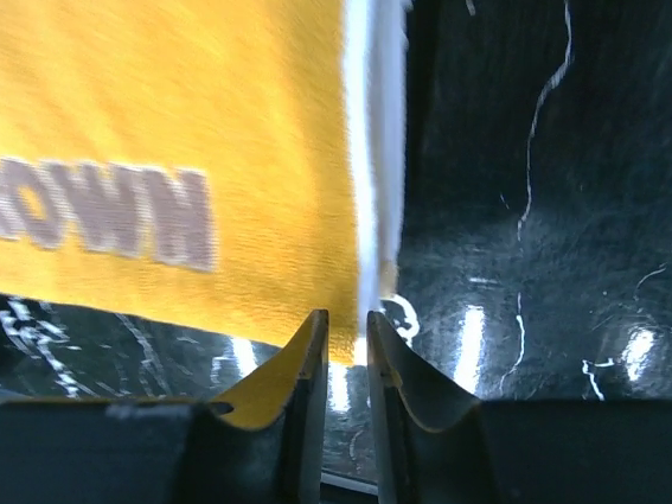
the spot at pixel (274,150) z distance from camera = 14.3 cm.
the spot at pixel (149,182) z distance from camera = 16.2 cm.
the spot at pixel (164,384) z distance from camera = 26.9 cm.
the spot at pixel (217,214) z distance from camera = 16.0 cm.
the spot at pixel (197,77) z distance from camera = 13.9 cm.
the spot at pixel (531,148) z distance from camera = 13.3 cm.
